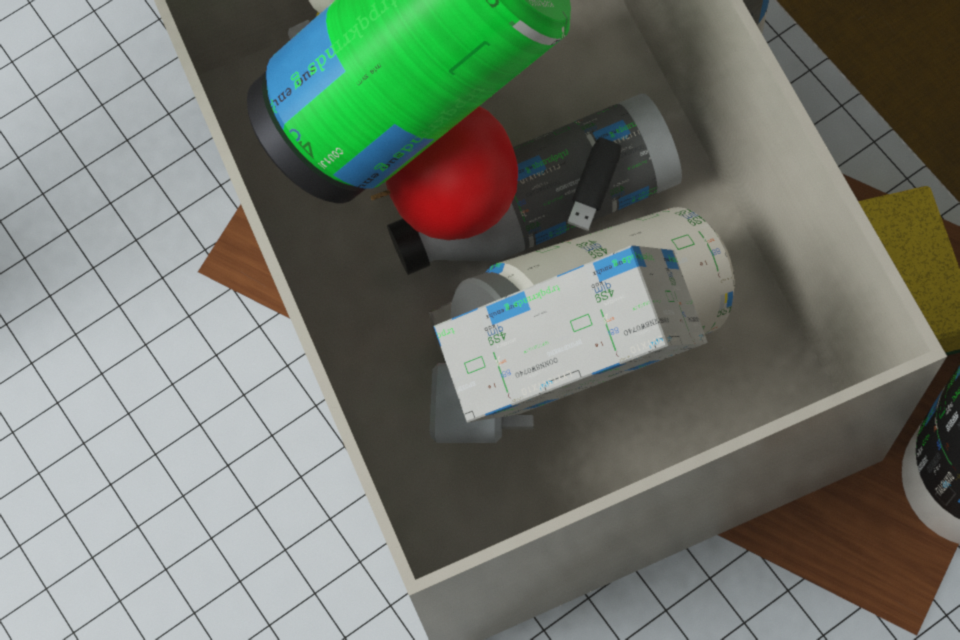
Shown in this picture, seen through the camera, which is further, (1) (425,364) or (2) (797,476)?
(1) (425,364)

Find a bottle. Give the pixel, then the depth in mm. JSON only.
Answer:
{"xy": [558, 182], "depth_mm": 931}

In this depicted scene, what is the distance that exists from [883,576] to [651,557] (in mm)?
123

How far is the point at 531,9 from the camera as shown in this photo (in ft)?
2.521

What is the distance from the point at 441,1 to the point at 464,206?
13.2 cm

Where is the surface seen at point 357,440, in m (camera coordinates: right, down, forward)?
(-0.067, 0.066, 0.942)

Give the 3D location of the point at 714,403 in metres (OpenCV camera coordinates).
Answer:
(0.127, 0.045, 0.939)

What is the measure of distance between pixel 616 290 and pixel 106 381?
356 mm

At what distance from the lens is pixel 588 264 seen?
73.9cm

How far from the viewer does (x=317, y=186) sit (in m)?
0.830

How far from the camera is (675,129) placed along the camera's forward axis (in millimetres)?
997

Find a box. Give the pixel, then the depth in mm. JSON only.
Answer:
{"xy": [570, 333], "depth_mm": 742}

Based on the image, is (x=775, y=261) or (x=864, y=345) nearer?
(x=864, y=345)

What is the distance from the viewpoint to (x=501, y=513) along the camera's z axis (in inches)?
36.35

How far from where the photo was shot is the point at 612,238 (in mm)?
871

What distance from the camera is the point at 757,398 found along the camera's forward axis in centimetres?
93.8

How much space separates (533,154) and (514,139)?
65 millimetres

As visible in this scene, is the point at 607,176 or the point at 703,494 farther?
the point at 607,176

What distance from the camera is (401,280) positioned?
0.973m
